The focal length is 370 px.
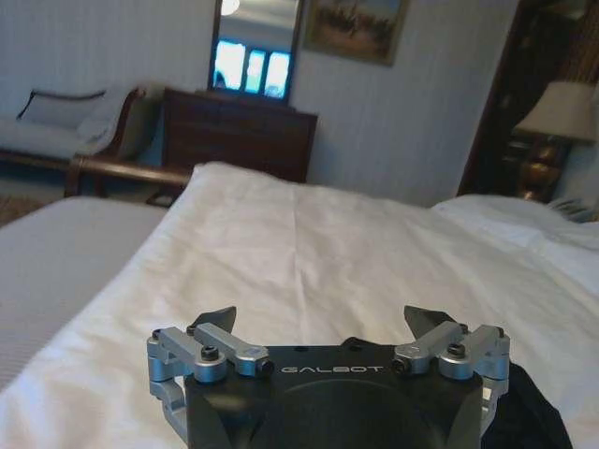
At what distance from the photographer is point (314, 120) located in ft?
9.37

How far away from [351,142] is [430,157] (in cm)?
78.9

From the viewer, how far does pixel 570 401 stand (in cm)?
48.9

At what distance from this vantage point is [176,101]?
2729 mm

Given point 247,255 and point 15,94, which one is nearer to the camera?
point 247,255

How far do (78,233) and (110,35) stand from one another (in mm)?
2638

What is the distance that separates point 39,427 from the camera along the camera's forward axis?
1.003 feet

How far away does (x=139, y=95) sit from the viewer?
2.46 m

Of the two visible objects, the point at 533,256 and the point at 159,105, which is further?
the point at 159,105

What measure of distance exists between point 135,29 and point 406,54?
2287 mm

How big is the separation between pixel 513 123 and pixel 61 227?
11.358 ft

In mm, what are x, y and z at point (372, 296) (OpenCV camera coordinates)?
(124, 120, 653)

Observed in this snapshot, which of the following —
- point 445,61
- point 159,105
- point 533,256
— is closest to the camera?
point 533,256

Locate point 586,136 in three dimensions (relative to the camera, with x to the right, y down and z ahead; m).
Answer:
(1.617, -0.530, 2.080)

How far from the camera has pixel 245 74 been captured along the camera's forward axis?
3.13 meters

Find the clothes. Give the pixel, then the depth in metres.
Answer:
(529, 422), 0.380 metres

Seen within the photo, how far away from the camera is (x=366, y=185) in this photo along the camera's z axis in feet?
11.69

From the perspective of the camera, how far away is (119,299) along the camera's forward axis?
50.5 centimetres
